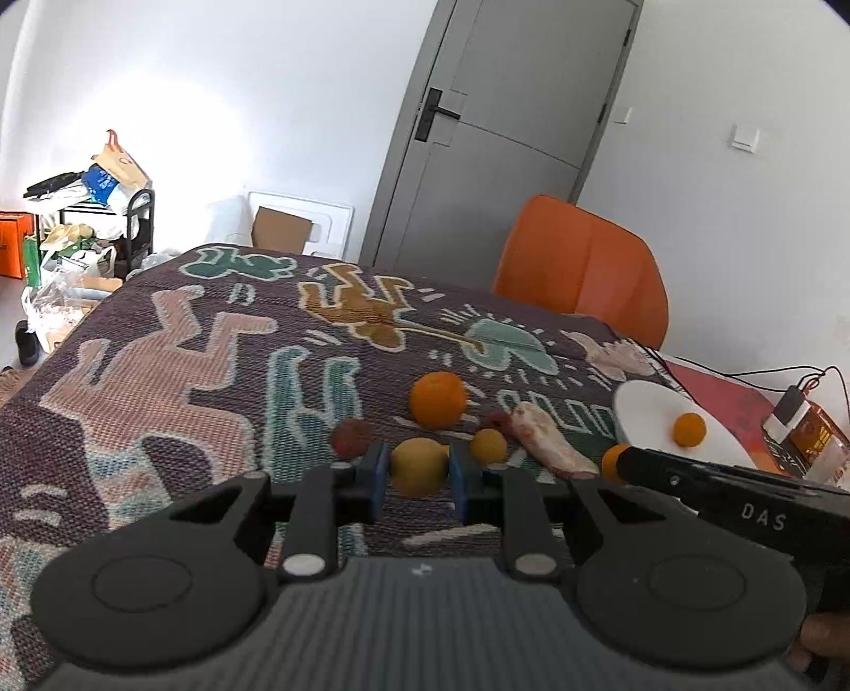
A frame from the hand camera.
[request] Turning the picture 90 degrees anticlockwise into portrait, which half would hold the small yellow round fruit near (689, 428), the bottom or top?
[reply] top
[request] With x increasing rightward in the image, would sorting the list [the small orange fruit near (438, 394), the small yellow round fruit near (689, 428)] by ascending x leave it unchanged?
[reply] yes
